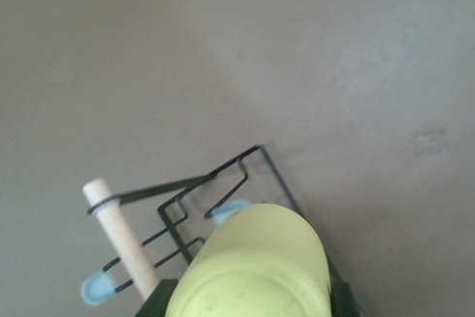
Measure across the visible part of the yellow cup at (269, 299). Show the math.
True size: about 5.3 cm
Edges: (171, 299), (328, 299)
Apparent size = 328 - 171 = 157 px
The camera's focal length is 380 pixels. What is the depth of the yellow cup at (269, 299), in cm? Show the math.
Depth = focal length * true size / apparent size = 380 * 5.3 / 157 = 12.8 cm
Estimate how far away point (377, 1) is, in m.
0.352
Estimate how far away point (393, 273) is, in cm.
36.3
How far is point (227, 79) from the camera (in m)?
0.385
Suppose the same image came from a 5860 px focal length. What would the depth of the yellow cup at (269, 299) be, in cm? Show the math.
Depth = focal length * true size / apparent size = 5860 * 5.3 / 157 = 197.8 cm
